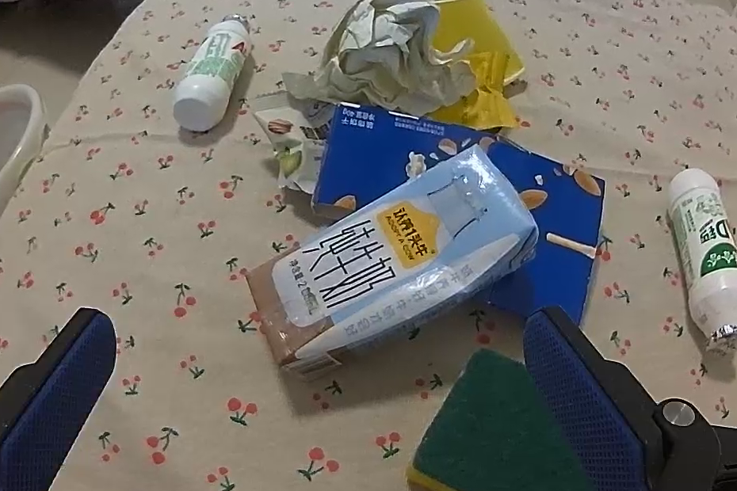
In a vertically flipped version of this photo, is the green-and-yellow sponge on the left or right?
Answer:
right
If the smooth white plastic bottle at pixel (x=202, y=96) were in the middle of the frame, which direction, left or right, would the camera turn to put the green-and-yellow sponge there instead?
Answer:
right
If the camera were focused on the green-and-yellow sponge, would switching to the smooth white plastic bottle at pixel (x=202, y=96) mean focusing nearer?
Answer:
no
To get the smooth white plastic bottle at pixel (x=202, y=96) centred in the shot as soon as possible, should the camera turn right or left?
Answer:
left
If the photo is cropped starting at the lower edge, would the smooth white plastic bottle at pixel (x=202, y=96) be removed before the green-and-yellow sponge?
Answer:
no
Imagine walking toward the camera from a point far beyond both objects along its line of sight. Which would you reach second, the green-and-yellow sponge or the smooth white plastic bottle at pixel (x=202, y=96)?
Answer:
the green-and-yellow sponge
